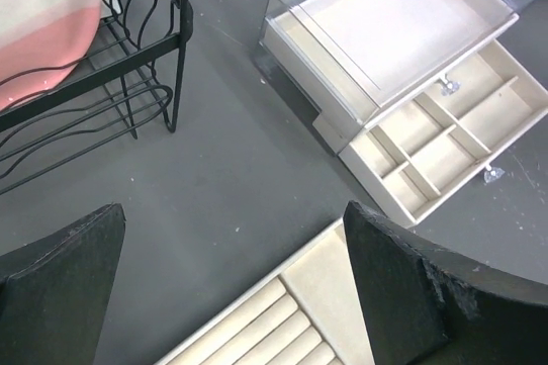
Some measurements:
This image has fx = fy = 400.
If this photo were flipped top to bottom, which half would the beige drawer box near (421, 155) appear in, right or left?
right
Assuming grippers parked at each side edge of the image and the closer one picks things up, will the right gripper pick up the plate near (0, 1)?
no
